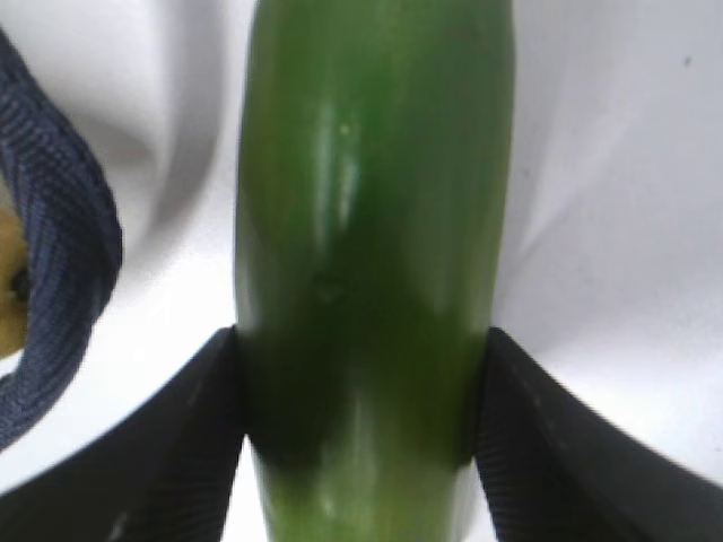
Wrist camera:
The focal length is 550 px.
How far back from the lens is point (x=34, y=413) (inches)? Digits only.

4.9

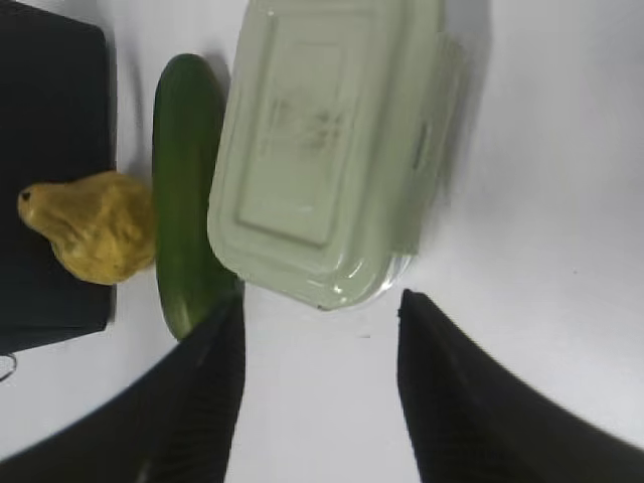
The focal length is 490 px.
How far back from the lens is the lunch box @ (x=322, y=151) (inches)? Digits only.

7.9

